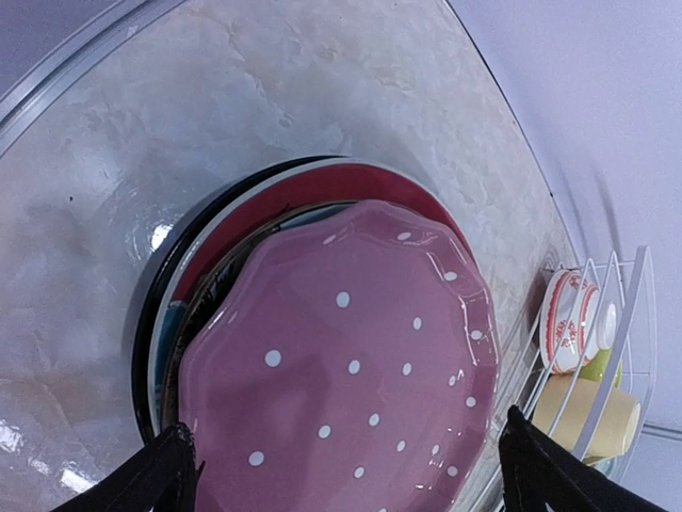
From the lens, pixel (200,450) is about 12.4 cm away.
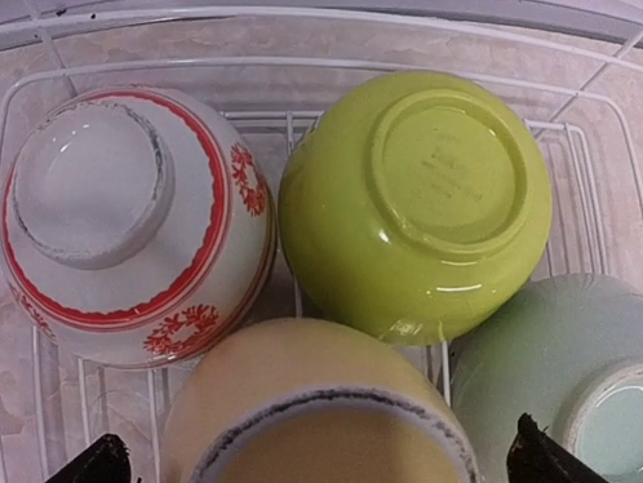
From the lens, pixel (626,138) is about 25.8 cm away.
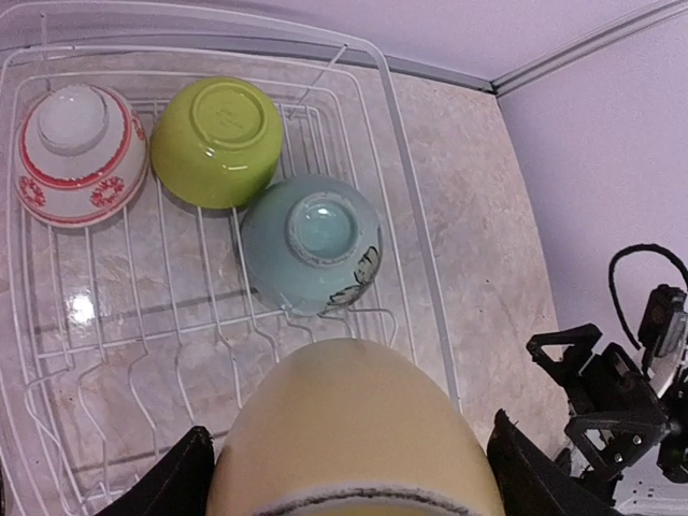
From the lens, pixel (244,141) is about 26.0 cm away.
